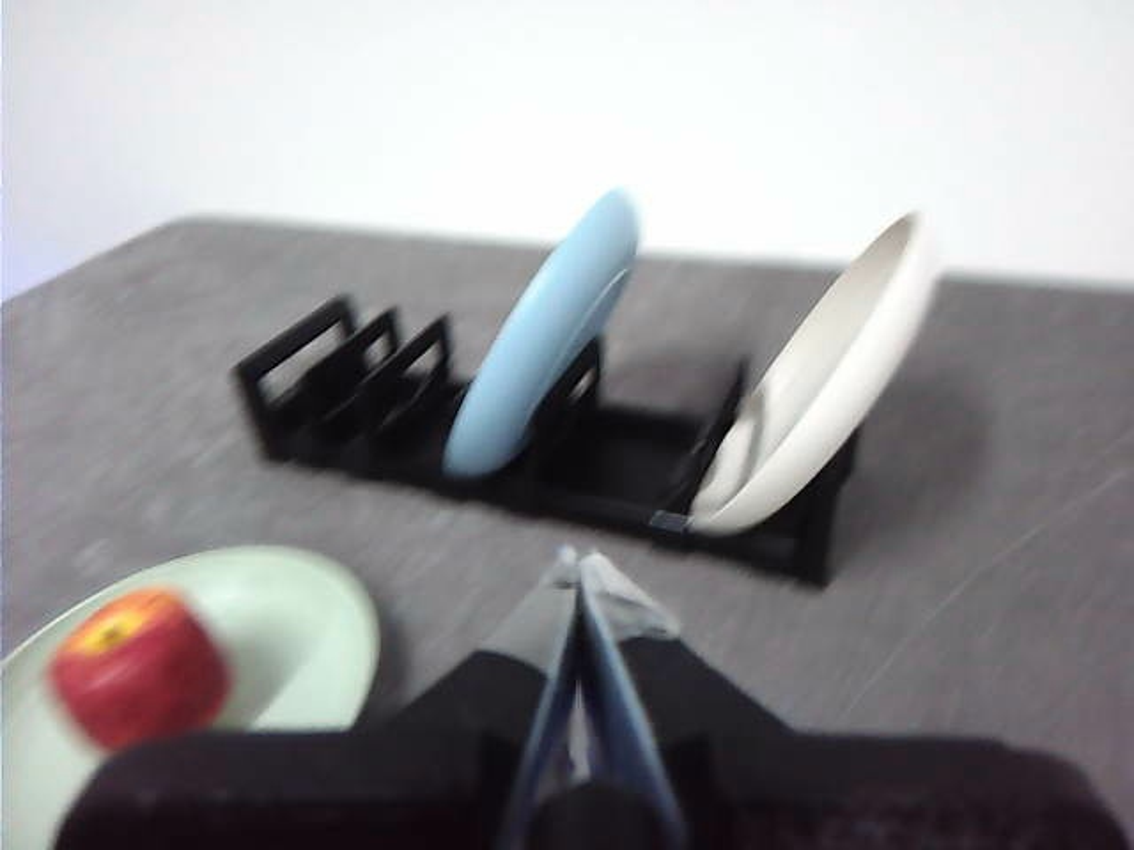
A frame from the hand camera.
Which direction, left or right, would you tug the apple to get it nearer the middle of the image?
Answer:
right
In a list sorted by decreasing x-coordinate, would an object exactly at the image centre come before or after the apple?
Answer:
before
